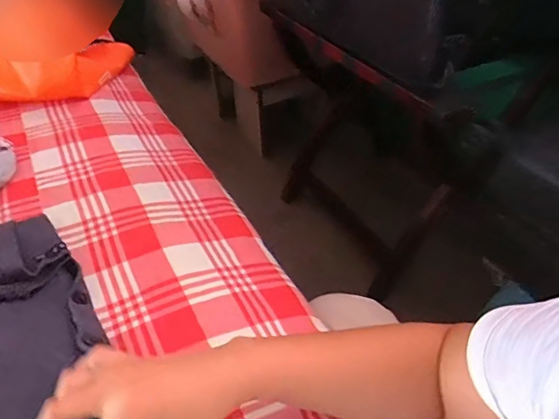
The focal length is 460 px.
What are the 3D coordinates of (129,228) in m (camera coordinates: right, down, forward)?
(-0.211, 0.026, 0.640)

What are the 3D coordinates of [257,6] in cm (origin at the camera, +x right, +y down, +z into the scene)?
(-5.7, -51.6, 113.6)

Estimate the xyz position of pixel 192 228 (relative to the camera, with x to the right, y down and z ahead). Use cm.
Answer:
(-12.8, 2.6, 67.5)

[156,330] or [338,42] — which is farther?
[338,42]

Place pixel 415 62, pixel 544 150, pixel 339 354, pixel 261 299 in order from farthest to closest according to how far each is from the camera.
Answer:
1. pixel 415 62
2. pixel 544 150
3. pixel 261 299
4. pixel 339 354

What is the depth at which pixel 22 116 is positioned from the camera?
87.2cm

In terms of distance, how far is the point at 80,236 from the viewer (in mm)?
632

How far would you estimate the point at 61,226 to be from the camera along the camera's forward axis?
0.647 metres

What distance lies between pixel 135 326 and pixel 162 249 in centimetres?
12.1

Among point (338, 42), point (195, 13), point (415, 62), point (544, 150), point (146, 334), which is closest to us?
point (146, 334)

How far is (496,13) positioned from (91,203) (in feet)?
2.141

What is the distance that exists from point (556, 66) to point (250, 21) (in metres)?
0.724

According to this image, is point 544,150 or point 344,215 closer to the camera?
point 544,150

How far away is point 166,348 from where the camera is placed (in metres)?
0.494

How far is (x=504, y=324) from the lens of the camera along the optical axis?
1.121ft

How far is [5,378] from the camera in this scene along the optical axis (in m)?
0.434

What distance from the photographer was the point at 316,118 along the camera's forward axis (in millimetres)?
1411

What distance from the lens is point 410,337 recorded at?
43.6cm

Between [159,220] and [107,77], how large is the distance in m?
0.478

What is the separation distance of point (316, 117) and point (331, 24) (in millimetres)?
590

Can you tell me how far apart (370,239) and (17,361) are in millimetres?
871

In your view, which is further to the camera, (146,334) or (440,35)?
(440,35)

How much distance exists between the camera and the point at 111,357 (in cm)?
36.9
